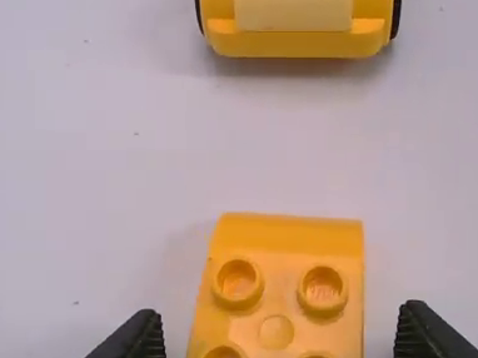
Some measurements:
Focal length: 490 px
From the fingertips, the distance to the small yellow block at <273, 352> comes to 0.8 centimeters.
